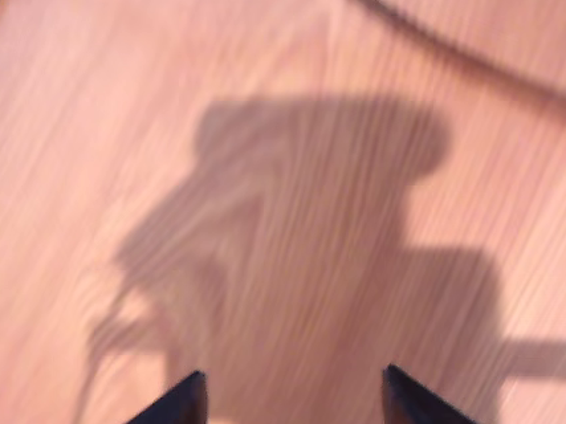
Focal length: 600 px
Prompt: Measured from the camera, is the spot at (170, 96) farther than the spot at (361, 418)? (yes/no)
Response: Yes.

Prompt: Is the spot at (479, 104) nearer than 0.41 m to the camera or not? (yes/no)
Response: Yes.

Prompt: From where this photo was taken, how far away is the spot at (550, 407) in meters?
Response: 0.207

Prompt: what depth is the spot at (43, 403) at
(Unit: meters)
Response: 0.241

